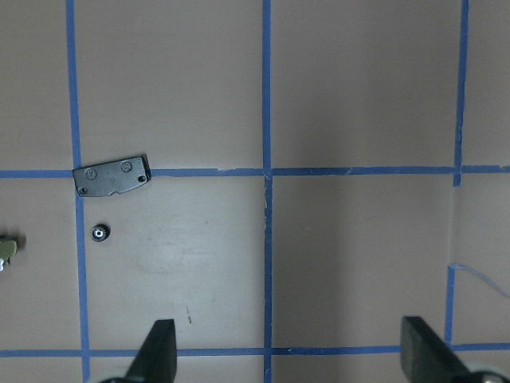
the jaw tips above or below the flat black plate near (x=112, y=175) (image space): below
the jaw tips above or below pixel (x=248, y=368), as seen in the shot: above
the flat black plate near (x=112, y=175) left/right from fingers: left by 19.3 centimeters
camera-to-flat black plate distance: 45.7 centimeters
